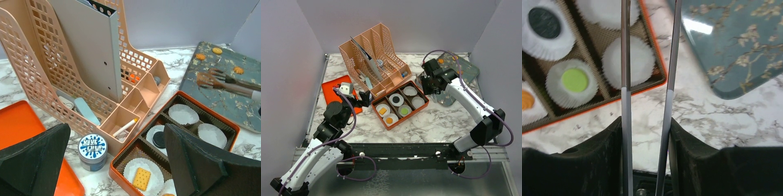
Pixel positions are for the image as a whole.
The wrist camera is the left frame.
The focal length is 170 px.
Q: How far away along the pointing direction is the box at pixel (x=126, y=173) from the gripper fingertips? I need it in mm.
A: 53 mm.
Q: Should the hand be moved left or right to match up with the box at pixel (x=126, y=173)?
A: Right.
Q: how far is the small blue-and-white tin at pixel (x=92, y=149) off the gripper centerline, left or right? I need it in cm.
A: Left by 5.9 cm.
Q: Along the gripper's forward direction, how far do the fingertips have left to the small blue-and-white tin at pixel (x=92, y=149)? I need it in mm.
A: 81 mm.
